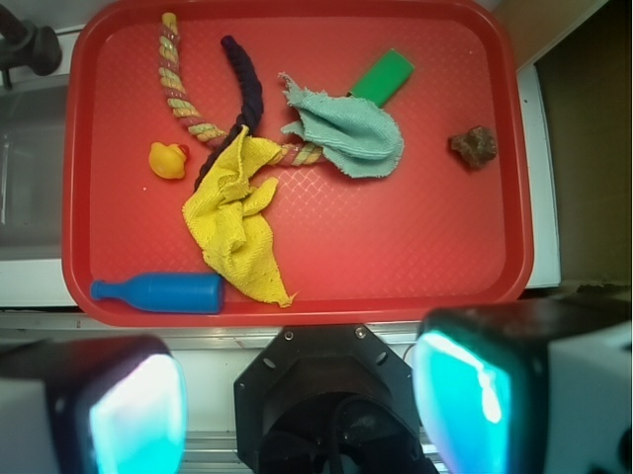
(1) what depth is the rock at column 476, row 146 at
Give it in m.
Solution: 0.28
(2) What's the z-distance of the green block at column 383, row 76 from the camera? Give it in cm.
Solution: 28
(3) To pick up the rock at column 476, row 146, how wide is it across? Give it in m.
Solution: 0.03
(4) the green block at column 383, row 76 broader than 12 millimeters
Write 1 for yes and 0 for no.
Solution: 1
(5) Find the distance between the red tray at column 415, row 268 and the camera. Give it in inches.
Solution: 11
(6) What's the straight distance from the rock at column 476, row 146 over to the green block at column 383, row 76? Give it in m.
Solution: 0.10
